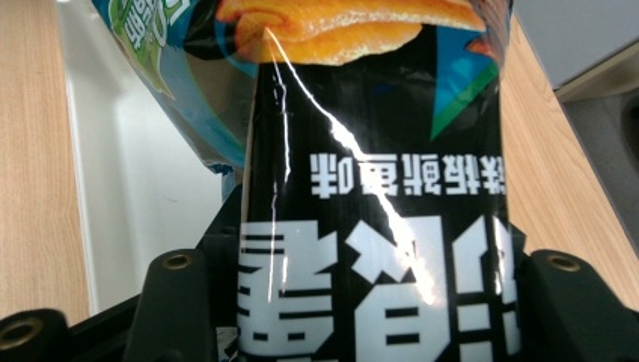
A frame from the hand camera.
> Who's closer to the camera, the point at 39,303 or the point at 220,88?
the point at 220,88
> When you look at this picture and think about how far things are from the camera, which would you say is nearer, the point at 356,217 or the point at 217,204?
the point at 356,217
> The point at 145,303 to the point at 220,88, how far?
2 in
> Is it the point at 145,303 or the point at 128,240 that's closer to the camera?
the point at 145,303
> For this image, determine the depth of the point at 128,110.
9 in
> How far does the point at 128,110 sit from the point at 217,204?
4 in
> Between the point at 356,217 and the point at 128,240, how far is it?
8 in
